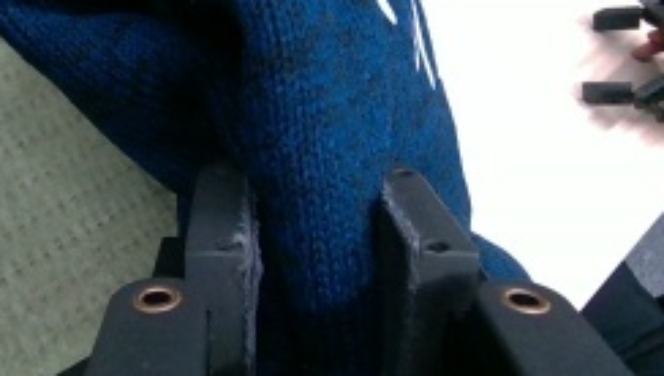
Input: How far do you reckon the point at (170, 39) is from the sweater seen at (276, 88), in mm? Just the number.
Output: 24
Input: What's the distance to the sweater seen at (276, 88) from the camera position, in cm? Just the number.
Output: 8.5
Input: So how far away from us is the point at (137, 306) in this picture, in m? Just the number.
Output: 0.067
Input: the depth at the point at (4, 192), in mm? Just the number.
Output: 366
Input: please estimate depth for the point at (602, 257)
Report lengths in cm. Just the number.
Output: 53.7
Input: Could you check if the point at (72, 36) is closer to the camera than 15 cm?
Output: Yes
